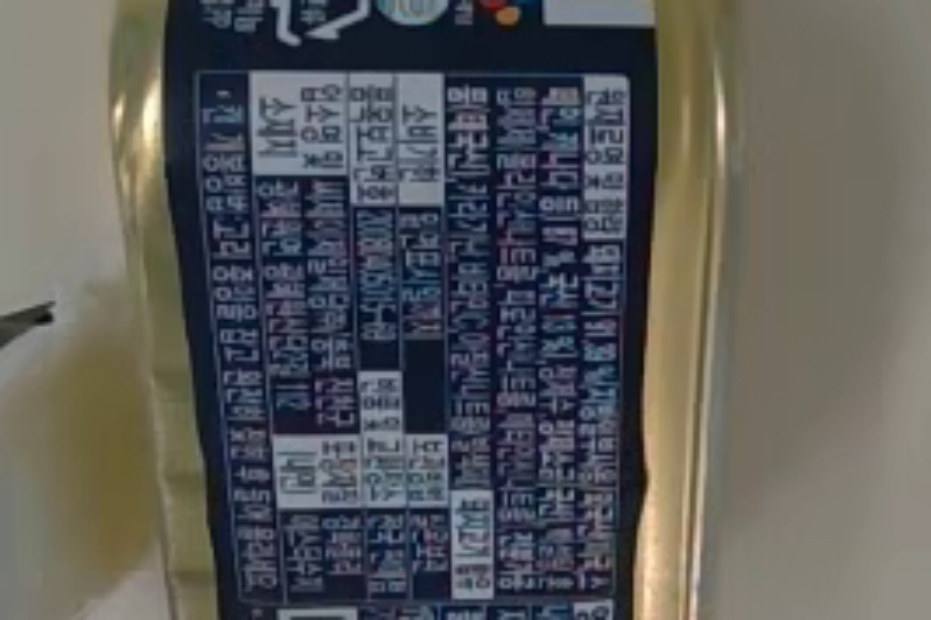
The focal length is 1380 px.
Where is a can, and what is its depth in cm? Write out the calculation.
Pixel: (428, 155)
Edges: (148, 383), (719, 383)
Size in the image = 719 - 148 = 571 px
Actual size ~ 4.8 cm
Distance = focal length * actual size / size in the image = 1380 * 4.8 / 571 = 11.6 cm
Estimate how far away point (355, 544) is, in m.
0.121
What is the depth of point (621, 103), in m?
0.110
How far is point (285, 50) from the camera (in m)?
0.106
